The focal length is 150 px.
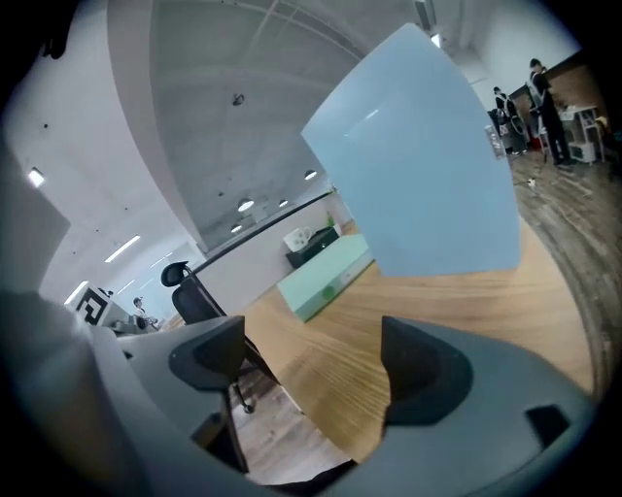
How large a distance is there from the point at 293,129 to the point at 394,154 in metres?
4.965

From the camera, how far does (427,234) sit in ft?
0.585

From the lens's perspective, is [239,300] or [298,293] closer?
[298,293]

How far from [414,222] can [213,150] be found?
4.131m

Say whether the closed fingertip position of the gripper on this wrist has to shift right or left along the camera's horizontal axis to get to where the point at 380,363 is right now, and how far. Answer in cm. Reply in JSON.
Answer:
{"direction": "right", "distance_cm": 8.9}

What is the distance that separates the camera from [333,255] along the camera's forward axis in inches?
17.47

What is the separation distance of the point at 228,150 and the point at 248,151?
24.07 inches

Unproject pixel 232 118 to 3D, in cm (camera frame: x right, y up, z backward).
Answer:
(-163.5, 263.8, -228.6)

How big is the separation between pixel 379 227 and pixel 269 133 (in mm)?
4537

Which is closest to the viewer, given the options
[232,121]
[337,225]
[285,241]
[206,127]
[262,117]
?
[285,241]

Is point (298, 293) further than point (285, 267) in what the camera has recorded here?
No

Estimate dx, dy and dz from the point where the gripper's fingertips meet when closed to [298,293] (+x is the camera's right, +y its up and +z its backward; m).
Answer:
(-0.022, -0.066, -0.237)

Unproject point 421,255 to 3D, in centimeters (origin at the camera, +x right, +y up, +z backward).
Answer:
(17.6, -1.8, -20.1)

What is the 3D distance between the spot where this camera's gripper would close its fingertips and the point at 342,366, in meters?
0.128

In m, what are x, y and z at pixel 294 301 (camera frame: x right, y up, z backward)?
(-0.036, -0.129, -0.318)

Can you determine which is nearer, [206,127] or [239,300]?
[239,300]

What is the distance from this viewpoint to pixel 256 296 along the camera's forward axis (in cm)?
60.9

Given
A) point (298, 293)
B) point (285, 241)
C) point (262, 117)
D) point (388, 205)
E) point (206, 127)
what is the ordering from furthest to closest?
point (262, 117) > point (206, 127) > point (285, 241) > point (298, 293) > point (388, 205)

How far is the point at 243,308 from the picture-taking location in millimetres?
571

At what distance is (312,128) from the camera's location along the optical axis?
0.677 feet

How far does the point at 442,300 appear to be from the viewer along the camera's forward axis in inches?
6.01

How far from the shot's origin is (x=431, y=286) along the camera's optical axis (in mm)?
184

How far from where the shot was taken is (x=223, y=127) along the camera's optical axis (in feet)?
7.643

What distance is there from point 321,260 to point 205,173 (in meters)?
4.310

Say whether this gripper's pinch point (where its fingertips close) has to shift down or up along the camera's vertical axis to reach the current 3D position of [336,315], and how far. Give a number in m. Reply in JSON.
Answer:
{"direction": "down", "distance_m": 0.082}

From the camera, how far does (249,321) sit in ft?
1.397

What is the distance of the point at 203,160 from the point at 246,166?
143.4 centimetres
